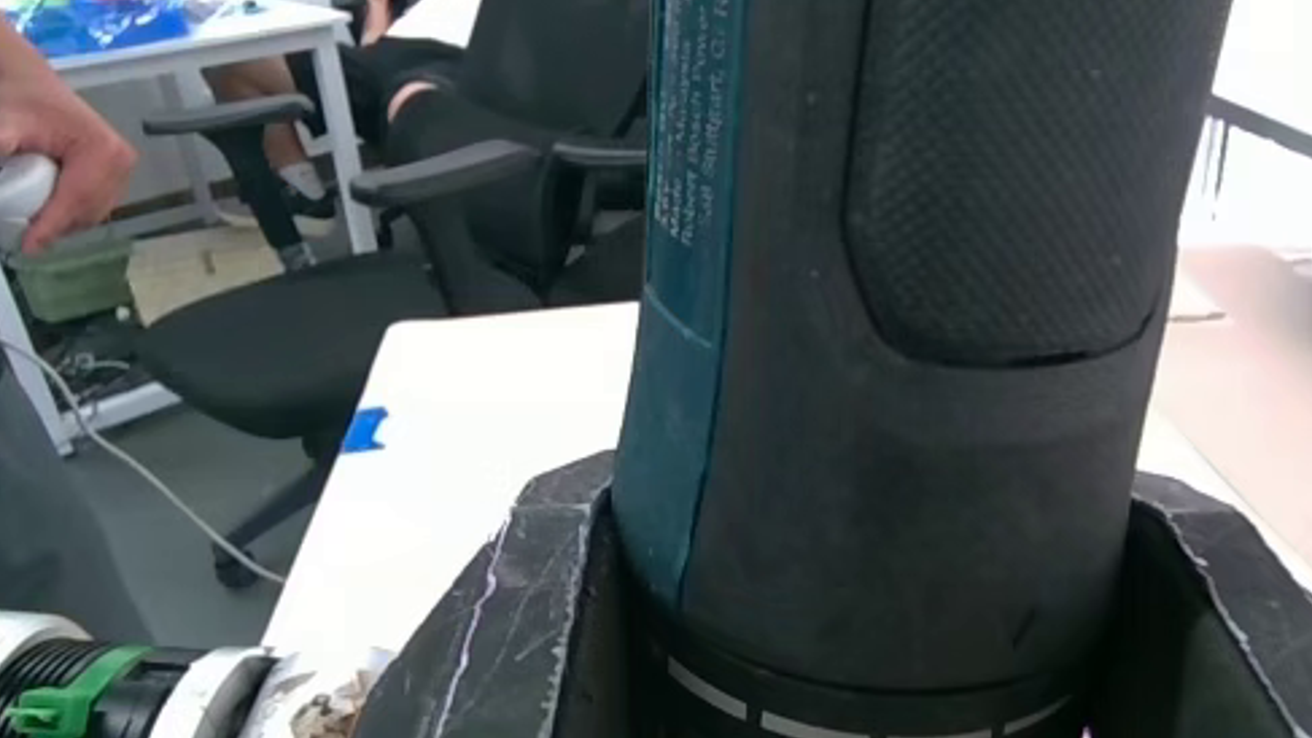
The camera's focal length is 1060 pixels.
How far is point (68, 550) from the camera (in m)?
0.694
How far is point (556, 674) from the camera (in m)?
0.061
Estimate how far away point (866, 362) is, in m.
0.062
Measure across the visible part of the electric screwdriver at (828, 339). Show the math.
True size ≈ 3.4 cm
Edges: (643, 326), (1153, 363)
Apparent size = √((1153 − 643)² + (363 − 326)²) = 511 px
